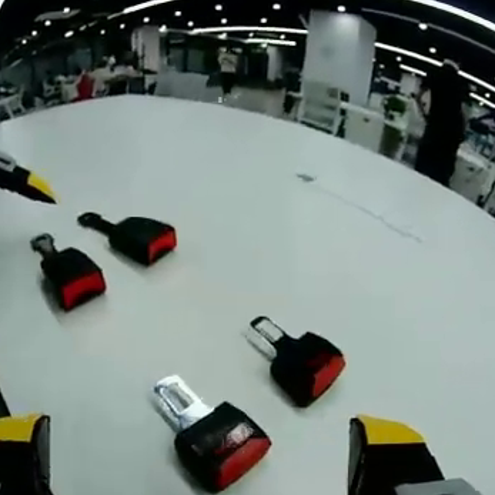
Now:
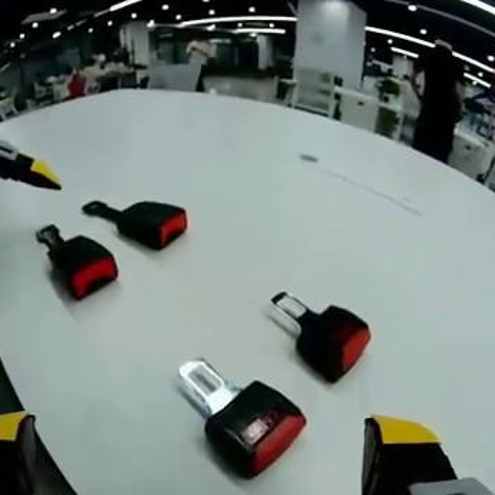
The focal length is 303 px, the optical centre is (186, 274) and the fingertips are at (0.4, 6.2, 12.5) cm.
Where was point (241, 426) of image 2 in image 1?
[207, 443]
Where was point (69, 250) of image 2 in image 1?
[61, 261]
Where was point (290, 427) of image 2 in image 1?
[255, 448]
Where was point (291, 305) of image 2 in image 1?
[269, 329]
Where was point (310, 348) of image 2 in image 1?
[283, 373]
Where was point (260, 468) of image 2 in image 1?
[224, 485]
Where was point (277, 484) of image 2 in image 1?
out of view
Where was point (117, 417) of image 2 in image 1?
[95, 427]
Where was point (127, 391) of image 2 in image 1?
[106, 403]
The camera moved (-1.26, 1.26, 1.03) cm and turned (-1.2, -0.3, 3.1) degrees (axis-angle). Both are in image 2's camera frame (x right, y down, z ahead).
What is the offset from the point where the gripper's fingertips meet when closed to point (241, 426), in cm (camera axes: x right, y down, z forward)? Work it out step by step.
In image 1: (207, 443)
Lens distortion: noticeable, but triangulation still works here
Corrected for the turn = (207, 443) rotated by (1.2, 0.3, -3.1) degrees = (217, 433)
Parallax in x = 217 - 241 = -24 px
Pixels from centre = 217 - 186 = 31 px
Depth = (focal length * move right - pixels from centre * move ahead) / parallax = (303 * (-1.26) - 31 * 1.03) / (-24) = (-381.78 - 31.93) / (-24) = -413.71 / (-24) = 17.2 cm
Right of the camera: about 3.4 cm
Down from the camera: about 9.5 cm
Offset = (right, down, depth) - fingertips = (3.4, 9.5, 17.2) - (0.4, 6.2, 12.5) = (3.0, 3.3, 4.7) cm
Would the fingertips close on that exact spot? no
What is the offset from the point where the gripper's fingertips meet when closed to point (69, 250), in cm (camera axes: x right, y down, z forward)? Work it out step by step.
In image 1: (61, 261)
Lens distortion: too large to triangulate
Estimated depth: about 28.4 cm
Right of the camera: about -11.6 cm
Down from the camera: about -2.4 cm
Offset = (right, down, depth) - fingertips = (-11.6, -2.4, 28.4) - (0.4, 6.2, 12.5) = (-12.0, -8.6, 15.9) cm
Would the fingertips close on that exact spot? no
